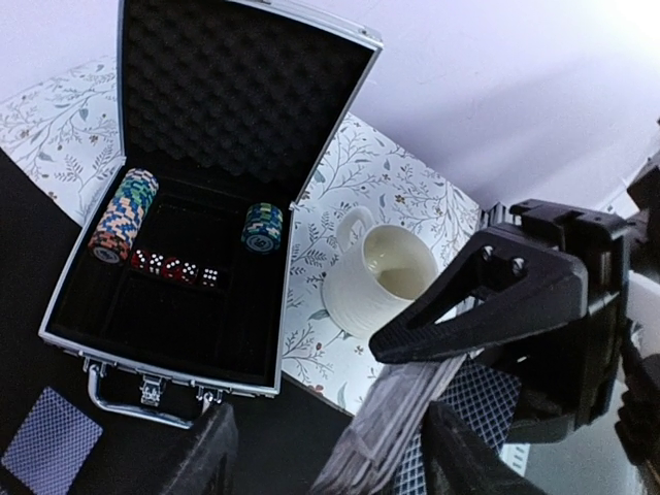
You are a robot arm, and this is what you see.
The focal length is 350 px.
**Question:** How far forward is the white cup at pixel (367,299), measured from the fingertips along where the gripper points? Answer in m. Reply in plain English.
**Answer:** To be level with the white cup at pixel (367,299), the gripper must still advance 0.202 meters.

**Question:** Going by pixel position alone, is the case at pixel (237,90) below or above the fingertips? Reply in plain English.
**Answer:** The case at pixel (237,90) appears above the fingertips in the frame.

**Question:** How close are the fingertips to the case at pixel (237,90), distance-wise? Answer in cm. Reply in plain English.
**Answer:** From the fingertips, the distance to the case at pixel (237,90) comes to 27.4 centimeters.

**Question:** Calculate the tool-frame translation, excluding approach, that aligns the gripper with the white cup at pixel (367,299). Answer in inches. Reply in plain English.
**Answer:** Aligning the claw with the white cup at pixel (367,299) in the gripper's own frame takes 1.4 inches right and 3.7 inches down.

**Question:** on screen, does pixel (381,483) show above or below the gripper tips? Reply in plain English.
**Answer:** In the camera image, pixel (381,483) is below the gripper tips.

